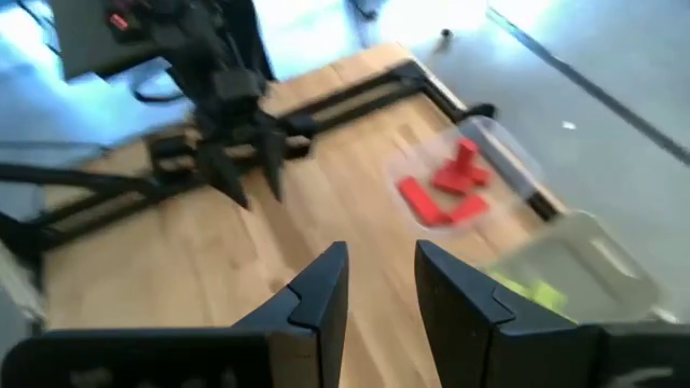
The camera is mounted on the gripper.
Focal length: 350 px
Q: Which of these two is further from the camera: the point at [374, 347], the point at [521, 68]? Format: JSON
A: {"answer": "point at [521, 68]"}
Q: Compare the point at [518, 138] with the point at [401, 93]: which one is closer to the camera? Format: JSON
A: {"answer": "point at [401, 93]"}
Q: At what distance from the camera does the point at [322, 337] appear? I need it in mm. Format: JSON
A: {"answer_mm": 65}
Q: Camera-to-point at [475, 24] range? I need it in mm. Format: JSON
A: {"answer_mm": 2261}
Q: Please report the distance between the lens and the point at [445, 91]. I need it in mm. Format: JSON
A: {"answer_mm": 676}
